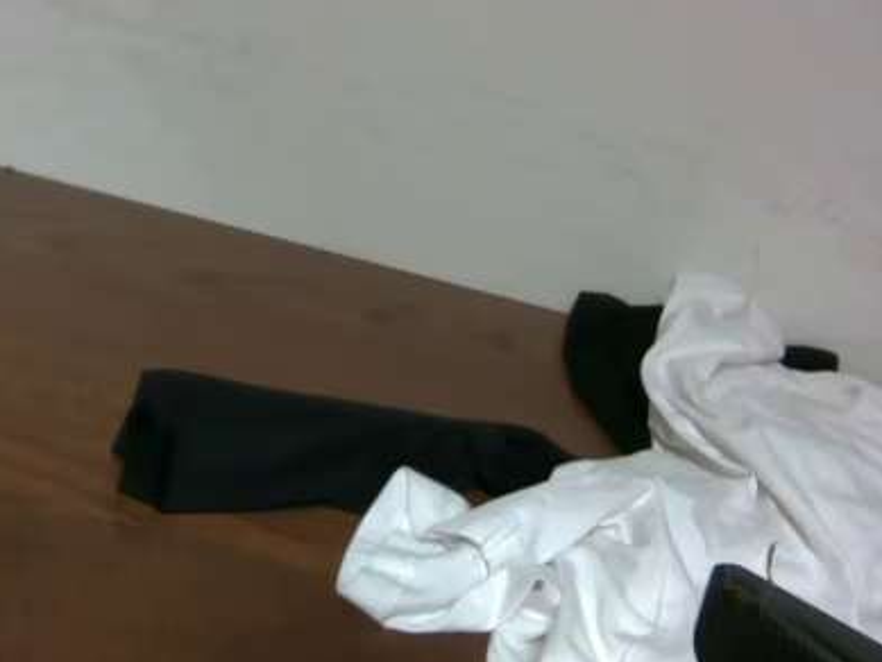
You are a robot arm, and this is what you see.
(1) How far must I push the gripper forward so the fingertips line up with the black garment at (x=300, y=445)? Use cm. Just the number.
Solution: 23.7
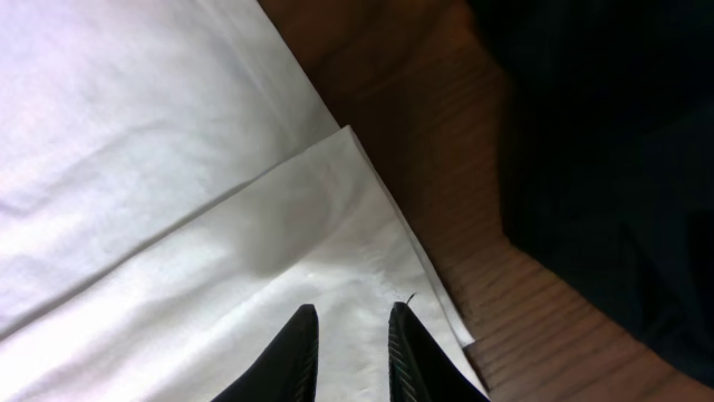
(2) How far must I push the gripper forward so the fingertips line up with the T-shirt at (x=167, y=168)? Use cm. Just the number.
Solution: 7.1
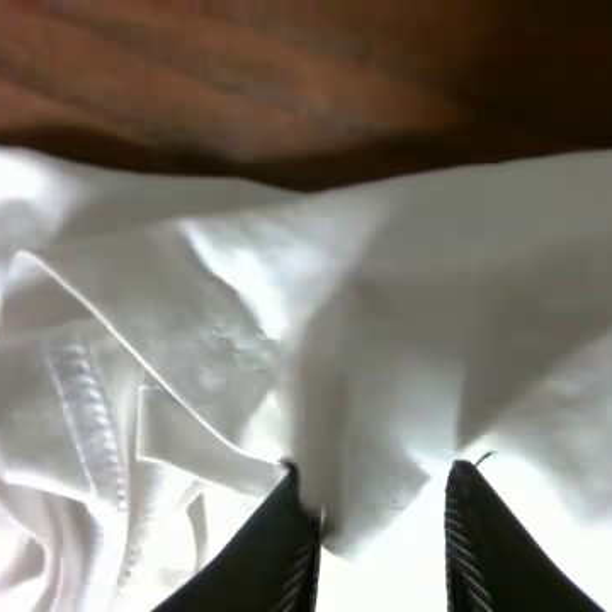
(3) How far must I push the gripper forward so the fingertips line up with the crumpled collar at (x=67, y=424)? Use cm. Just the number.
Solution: 3.1
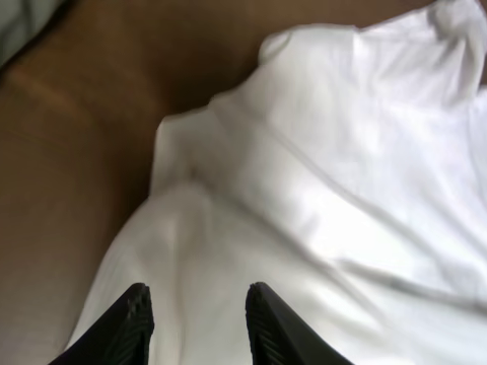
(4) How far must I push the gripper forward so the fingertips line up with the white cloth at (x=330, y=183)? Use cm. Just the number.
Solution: 13.0
